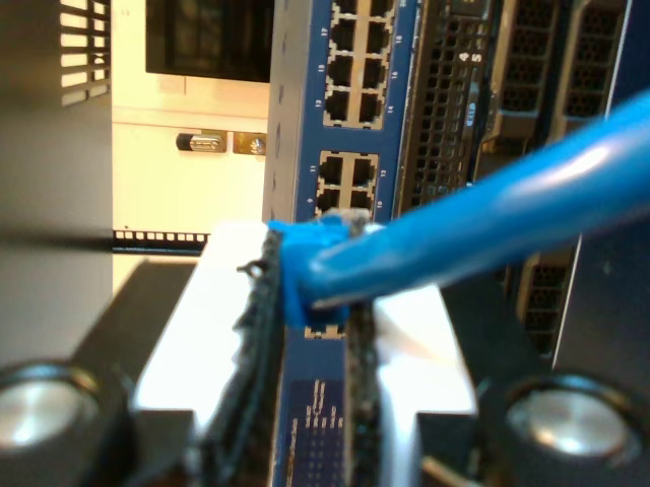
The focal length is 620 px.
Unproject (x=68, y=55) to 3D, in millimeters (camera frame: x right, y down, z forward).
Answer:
(-190, -134, 450)

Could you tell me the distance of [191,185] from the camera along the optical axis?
7.999ft

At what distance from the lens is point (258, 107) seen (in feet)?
7.833

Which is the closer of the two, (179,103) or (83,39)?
(83,39)

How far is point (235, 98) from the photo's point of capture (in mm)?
2369

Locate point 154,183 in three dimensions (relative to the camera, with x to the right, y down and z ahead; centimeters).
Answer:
(-69.2, -22.7, 242.1)

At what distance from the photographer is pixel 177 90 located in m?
2.339

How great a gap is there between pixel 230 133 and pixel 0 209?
6.885ft

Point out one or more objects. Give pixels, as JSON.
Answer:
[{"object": "blue cable", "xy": [477, 228]}]

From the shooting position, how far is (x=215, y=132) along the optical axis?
2399mm

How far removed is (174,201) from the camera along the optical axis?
2.443 m

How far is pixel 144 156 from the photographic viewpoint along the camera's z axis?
239.9cm

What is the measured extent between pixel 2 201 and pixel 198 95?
2.088 m

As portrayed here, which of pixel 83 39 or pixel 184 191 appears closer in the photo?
pixel 83 39

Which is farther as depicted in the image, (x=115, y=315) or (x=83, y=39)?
(x=83, y=39)

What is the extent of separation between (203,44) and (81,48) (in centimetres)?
187.5

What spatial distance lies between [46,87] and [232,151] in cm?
204.5

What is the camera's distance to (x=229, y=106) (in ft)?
7.799
